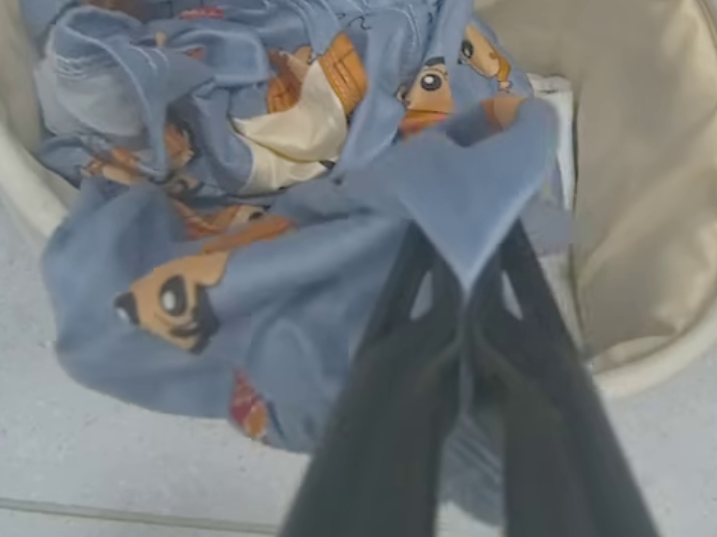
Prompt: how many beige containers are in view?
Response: just one

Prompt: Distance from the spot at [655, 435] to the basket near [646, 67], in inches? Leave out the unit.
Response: 10.0

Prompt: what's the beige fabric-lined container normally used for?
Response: It's normally used for holding laundry or other household items.

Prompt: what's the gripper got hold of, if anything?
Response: blue cartoon-print fabric

